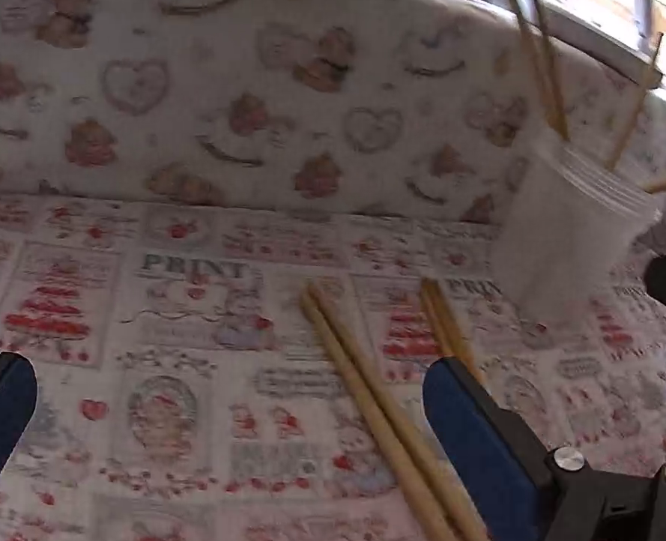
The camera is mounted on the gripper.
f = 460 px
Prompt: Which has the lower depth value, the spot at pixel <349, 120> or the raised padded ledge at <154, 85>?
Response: raised padded ledge at <154, 85>

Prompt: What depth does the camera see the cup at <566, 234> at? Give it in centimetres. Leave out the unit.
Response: 23.6

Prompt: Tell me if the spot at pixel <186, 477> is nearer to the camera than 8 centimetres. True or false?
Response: False

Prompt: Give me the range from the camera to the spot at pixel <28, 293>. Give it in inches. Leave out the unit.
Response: 7.0

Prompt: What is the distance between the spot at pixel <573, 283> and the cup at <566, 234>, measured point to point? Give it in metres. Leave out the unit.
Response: 0.035

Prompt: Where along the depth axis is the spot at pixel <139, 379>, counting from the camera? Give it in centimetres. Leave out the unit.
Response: 16.8

